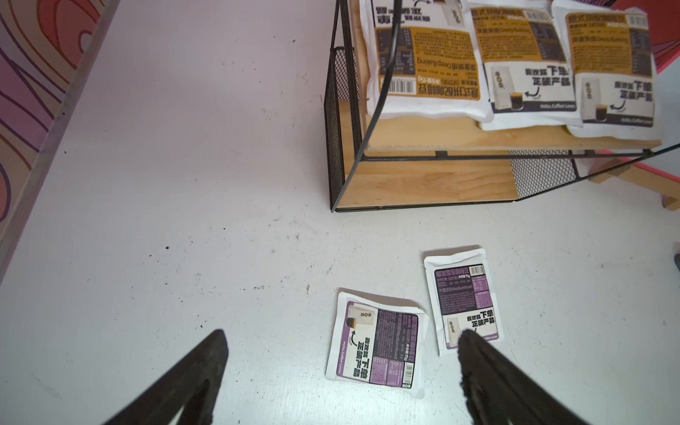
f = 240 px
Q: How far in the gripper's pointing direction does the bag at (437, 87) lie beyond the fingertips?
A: 13.2 cm forward.
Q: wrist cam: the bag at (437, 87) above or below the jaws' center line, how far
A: Move 8.4 cm up.
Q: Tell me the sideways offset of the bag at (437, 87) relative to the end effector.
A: I'd say 7.1 cm right.
